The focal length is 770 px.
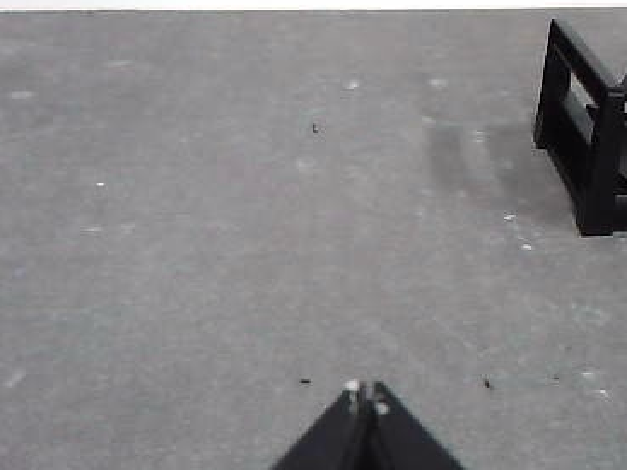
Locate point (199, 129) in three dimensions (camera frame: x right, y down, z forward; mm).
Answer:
(-75, -69, 517)

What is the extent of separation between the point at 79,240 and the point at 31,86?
9.05 inches

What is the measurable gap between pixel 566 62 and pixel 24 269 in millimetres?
305

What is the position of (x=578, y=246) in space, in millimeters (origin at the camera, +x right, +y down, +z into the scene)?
(134, 6, 385)

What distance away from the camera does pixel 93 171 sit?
1.529ft

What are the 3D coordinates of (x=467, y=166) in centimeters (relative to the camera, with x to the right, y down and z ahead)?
(9.3, -4.1, 46.4)

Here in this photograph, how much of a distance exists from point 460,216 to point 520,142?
4.11 inches

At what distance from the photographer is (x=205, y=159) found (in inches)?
18.77

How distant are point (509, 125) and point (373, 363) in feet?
0.84

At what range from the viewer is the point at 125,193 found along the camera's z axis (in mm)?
443

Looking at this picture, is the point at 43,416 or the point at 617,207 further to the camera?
the point at 617,207

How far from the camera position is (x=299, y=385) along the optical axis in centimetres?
30.8

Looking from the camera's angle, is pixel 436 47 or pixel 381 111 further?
pixel 436 47

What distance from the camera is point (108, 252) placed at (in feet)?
1.29

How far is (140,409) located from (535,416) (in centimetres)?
15.0

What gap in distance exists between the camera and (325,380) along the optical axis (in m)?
0.31

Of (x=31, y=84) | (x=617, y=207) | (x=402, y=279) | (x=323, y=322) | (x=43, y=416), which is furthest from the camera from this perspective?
(x=31, y=84)

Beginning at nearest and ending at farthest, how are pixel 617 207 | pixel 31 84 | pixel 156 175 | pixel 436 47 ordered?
pixel 617 207 → pixel 156 175 → pixel 31 84 → pixel 436 47

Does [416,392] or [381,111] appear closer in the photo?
[416,392]

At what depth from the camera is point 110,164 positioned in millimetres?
475

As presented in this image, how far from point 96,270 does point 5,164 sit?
137 millimetres

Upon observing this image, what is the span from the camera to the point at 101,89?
0.58 m

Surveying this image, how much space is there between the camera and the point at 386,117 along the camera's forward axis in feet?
1.73
